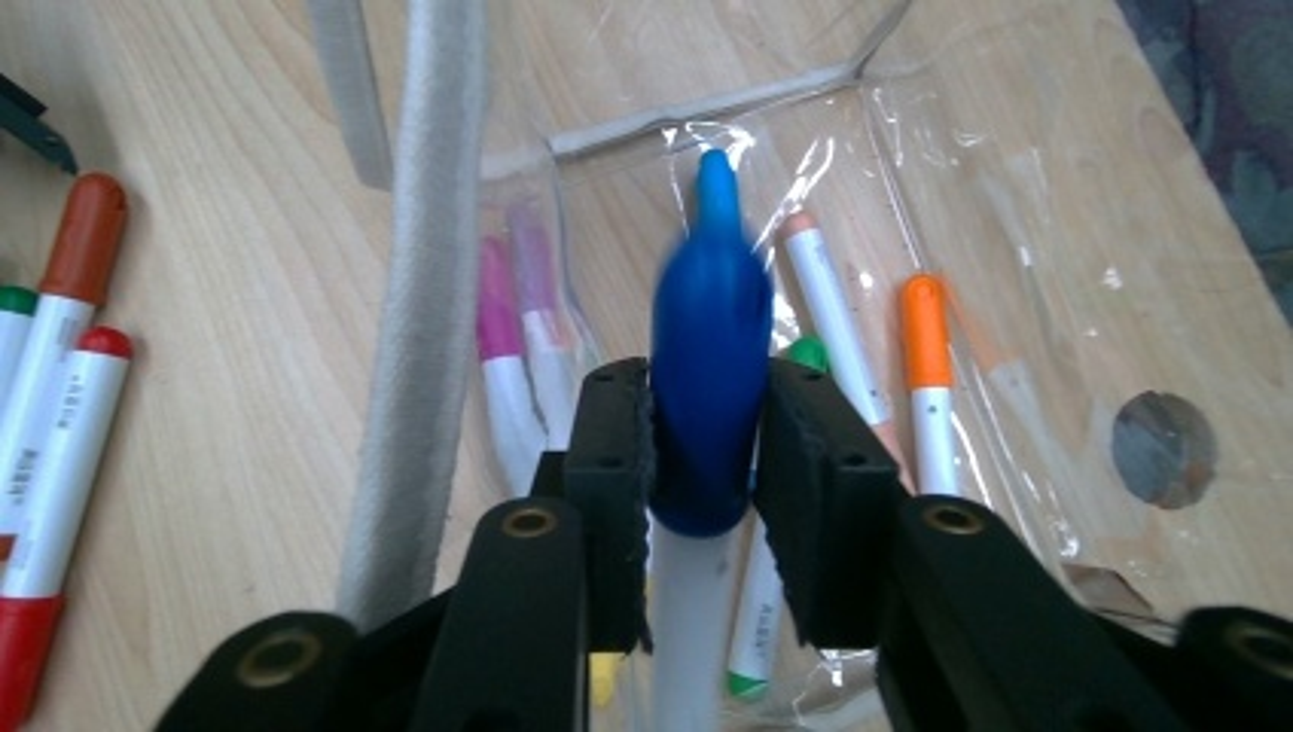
Suppose the red cap located at (83, 257) were placed in the blue-capped marker located at (724, 358)'s spot. Would it appear larger in the camera image than it does now?
Options: yes | no
yes

Sorting objects by depth in ascending order, with depth measured from the camera, which comes last, the blue-capped marker located at (724, 358) or the red marker located at (96, 370)?
Options: the blue-capped marker | the red marker
the red marker

Would light from a torch held at the red marker located at (96, 370) have to travel left or right across the picture to reach the blue-capped marker located at (724, 358)?
Options: left | right
right

Between the claim that the blue-capped marker located at (724, 358) is further left than the red marker located at (96, 370) and the claim that the red marker located at (96, 370) is further left than the blue-capped marker located at (724, 358), which is correct, the second claim or the first claim?
Options: the second claim | the first claim
the second claim

Starting from the middle of the photo, should the arm slide left or right to avoid the red cap located at (83, 257)?
Options: left | right
right

